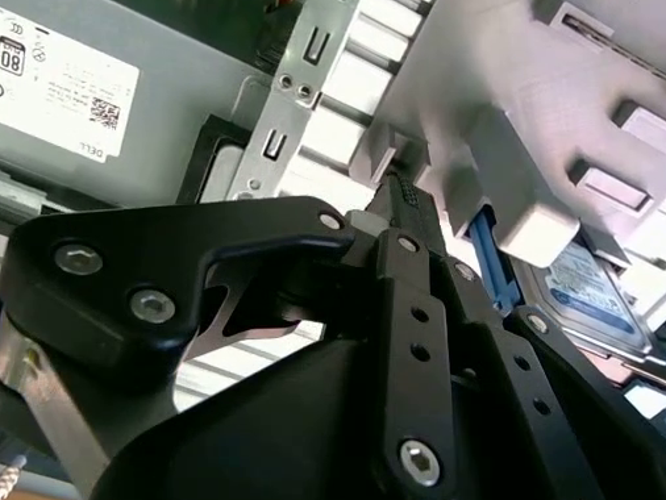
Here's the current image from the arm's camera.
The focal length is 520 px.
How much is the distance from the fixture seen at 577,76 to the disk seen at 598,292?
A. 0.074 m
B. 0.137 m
B. 0.137 m
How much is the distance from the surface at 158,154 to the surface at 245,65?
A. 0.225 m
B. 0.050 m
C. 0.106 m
B. 0.050 m
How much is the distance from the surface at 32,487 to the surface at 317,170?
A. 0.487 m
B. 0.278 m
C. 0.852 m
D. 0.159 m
C. 0.852 m
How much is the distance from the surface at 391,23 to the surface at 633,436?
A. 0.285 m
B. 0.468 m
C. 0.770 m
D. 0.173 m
A. 0.285 m
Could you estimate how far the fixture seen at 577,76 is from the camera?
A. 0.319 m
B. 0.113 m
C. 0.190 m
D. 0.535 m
A. 0.319 m
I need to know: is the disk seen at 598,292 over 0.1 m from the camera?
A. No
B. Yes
B. Yes
